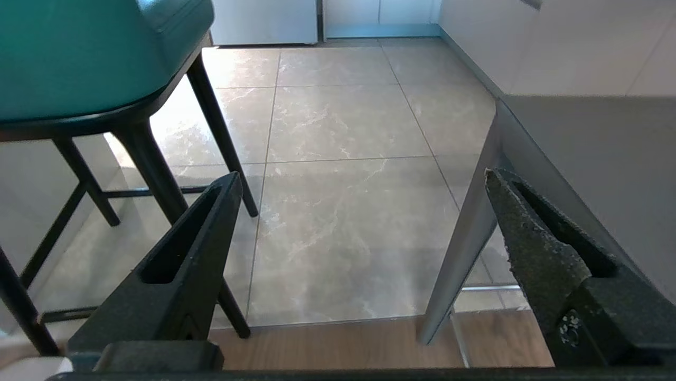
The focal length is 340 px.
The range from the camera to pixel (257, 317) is 76.8 centimeters.
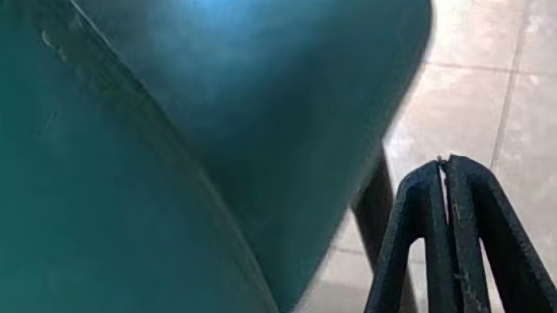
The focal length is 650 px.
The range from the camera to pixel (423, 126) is 126.0 centimeters.
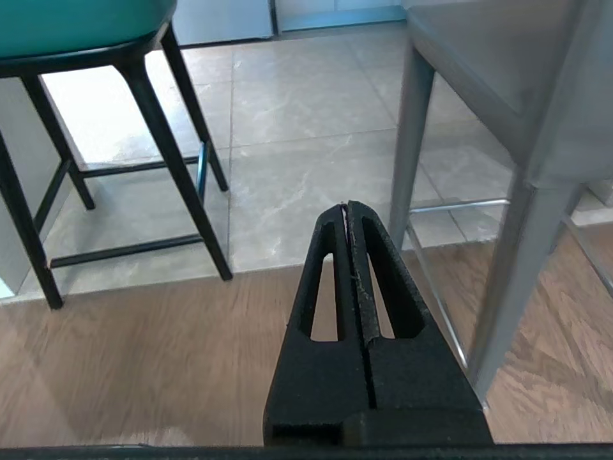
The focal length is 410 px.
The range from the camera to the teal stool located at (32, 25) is 56.7 centimeters.
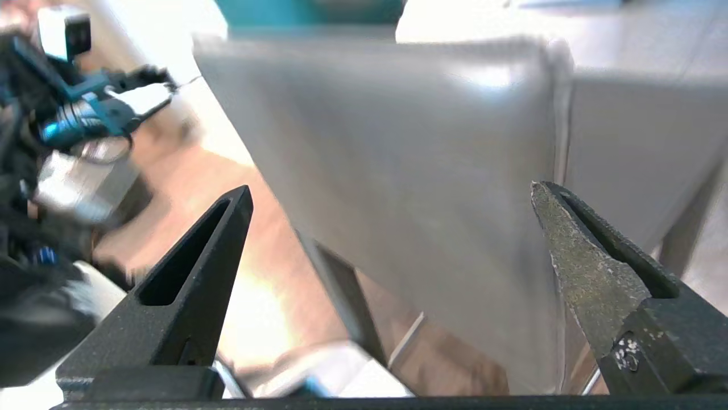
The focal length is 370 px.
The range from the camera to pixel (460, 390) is 78.5 centimeters.
